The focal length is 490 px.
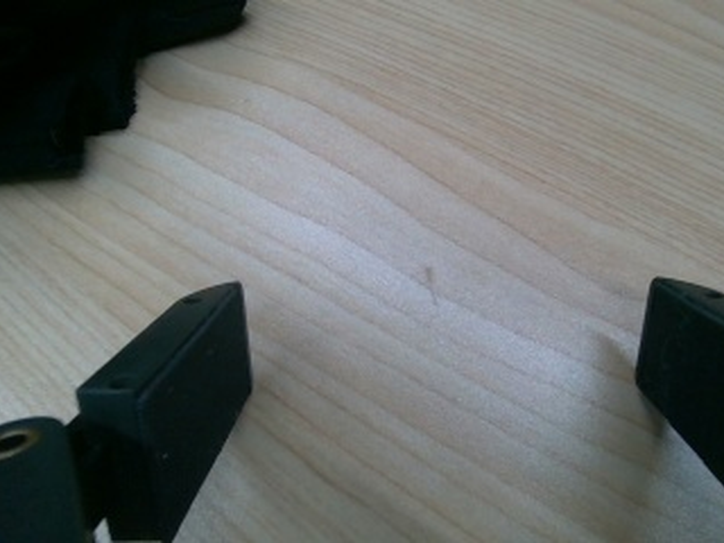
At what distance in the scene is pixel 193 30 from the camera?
157 mm

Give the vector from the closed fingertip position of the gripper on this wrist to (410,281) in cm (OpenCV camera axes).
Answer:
(-0.6, -0.4, 0.1)

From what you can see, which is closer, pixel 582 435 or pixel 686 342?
pixel 686 342

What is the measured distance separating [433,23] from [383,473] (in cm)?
13.6

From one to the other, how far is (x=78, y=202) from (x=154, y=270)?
31 mm

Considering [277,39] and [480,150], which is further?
[277,39]

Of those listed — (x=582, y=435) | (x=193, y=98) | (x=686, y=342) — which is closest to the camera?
(x=686, y=342)

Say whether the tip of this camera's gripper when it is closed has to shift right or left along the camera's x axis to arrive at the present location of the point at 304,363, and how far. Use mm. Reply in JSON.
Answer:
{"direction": "left", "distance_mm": 29}

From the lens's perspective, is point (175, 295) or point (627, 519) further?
point (175, 295)

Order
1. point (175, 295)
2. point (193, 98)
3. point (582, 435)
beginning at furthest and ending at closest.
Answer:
point (193, 98) → point (175, 295) → point (582, 435)

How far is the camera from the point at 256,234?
121 millimetres

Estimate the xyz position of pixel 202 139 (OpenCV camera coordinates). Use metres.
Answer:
(-0.043, -0.036, 0.138)

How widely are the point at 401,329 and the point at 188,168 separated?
72 millimetres

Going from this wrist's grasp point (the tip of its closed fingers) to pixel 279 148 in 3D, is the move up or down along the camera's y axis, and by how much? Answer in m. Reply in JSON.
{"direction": "up", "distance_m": 0.040}

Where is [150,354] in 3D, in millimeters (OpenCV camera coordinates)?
(-27, 11, 65)

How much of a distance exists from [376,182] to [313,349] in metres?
0.047

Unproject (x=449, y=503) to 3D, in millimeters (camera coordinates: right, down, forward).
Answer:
(16, 43, 89)

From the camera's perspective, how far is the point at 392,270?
0.114 m

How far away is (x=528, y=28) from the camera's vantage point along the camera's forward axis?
0.154m

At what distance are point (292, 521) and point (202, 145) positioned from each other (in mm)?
97

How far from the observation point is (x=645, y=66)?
0.467ft

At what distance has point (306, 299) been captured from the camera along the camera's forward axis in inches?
4.40

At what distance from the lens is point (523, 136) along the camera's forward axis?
0.132 meters

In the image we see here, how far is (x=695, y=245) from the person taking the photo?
0.111 metres

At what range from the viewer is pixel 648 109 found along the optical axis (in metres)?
0.134

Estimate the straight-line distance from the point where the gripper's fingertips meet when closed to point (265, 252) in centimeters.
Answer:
4.2
